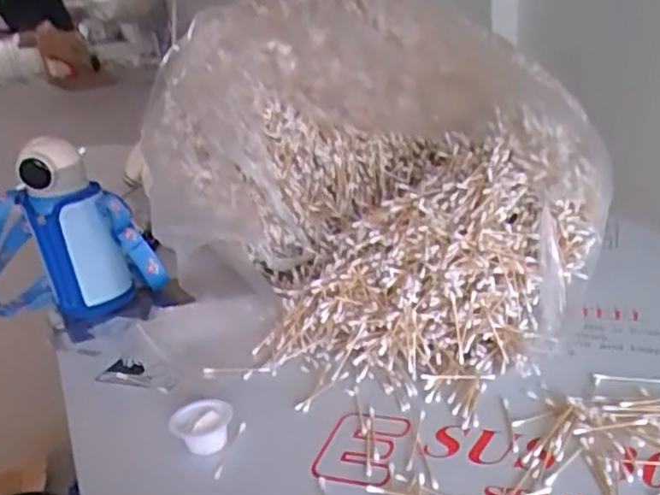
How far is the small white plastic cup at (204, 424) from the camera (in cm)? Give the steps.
Opposite edges: (169, 419), (231, 419)
True span ≈ 5.7 cm
Span in the image = 231 - 169 = 62 px
Focal length ≈ 660 px
Depth = focal length * true span / span in the image = 660 * 5.7 / 62 = 60.7 cm
